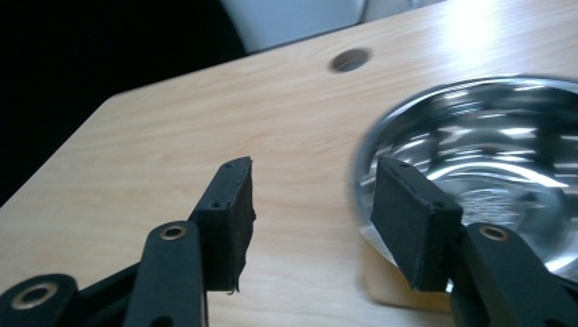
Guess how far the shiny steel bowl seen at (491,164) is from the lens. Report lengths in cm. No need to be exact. ~19 cm
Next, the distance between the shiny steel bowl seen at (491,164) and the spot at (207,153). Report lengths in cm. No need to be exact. ~27 cm
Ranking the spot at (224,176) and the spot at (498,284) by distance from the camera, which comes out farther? the spot at (224,176)
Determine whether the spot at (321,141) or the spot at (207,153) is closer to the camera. the spot at (321,141)
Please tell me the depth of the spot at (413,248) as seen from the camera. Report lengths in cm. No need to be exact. ~8 cm
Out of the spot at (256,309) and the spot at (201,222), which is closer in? the spot at (201,222)
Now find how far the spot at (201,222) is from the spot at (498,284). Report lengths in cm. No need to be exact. ~6 cm
